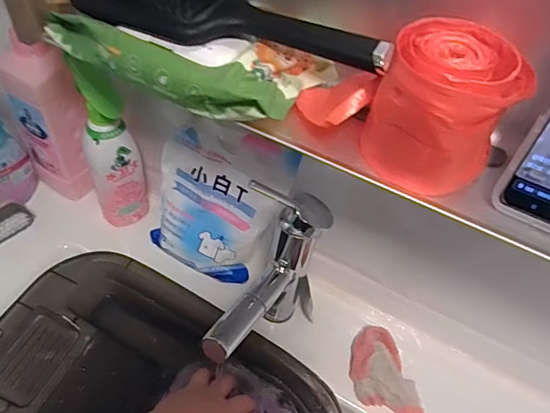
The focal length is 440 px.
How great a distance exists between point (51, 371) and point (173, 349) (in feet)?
0.509

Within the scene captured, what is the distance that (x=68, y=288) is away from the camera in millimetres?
550

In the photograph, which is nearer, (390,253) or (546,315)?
(546,315)

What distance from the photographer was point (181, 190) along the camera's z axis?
1.870ft

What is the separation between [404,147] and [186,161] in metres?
0.312

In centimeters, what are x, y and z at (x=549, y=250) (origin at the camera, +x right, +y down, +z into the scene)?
(17.3, 2.9, 29.5)

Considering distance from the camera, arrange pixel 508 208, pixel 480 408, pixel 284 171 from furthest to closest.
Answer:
pixel 480 408 → pixel 284 171 → pixel 508 208

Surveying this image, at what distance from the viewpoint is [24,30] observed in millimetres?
378

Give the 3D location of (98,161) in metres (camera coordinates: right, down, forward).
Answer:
(-0.220, -0.056, 0.545)

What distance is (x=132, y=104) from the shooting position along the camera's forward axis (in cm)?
59.3

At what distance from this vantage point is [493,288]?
1.925 feet

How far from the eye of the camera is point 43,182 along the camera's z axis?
67.7 cm

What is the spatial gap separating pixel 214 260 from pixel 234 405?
0.181 metres

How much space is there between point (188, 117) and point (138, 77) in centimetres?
19.4

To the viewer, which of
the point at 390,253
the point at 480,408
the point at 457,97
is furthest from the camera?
the point at 390,253

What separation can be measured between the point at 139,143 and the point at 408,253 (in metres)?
0.411

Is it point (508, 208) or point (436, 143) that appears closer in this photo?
point (436, 143)

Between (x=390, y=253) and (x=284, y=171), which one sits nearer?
(x=284, y=171)

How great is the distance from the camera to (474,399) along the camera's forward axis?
0.566m

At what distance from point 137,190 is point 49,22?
0.268 meters

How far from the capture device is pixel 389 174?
0.317 metres

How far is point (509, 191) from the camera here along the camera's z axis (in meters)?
0.304

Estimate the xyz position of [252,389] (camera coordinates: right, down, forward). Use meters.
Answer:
(-0.029, 0.234, 0.549)
